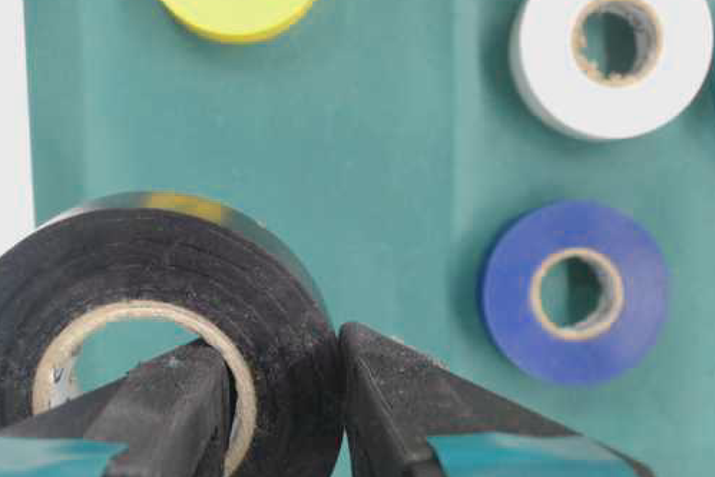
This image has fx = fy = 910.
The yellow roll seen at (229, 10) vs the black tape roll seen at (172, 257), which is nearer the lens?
black tape roll

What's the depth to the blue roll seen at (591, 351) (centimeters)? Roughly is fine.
37

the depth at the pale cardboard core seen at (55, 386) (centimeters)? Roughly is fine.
15

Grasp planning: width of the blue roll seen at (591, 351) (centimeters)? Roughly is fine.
7

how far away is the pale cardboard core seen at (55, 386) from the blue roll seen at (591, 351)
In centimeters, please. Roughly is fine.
27

